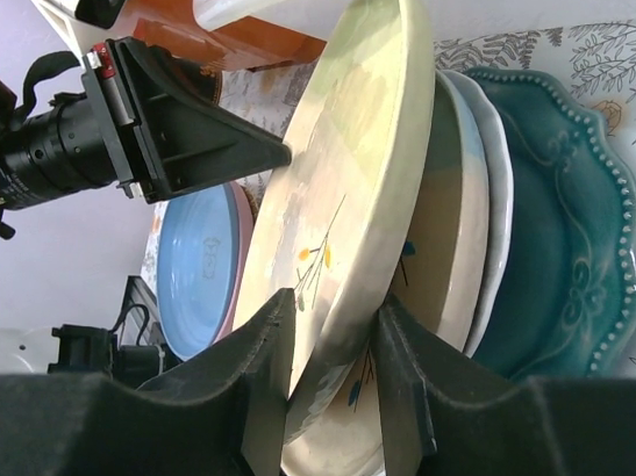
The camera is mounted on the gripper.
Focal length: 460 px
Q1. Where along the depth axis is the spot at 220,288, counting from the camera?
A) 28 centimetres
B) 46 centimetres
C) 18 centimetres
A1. B

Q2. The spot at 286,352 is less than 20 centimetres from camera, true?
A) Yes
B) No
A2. A

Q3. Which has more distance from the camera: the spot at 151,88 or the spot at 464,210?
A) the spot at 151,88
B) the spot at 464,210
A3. A

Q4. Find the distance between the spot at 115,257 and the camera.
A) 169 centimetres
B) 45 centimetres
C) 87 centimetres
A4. C

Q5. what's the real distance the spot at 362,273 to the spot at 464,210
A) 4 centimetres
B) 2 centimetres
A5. A

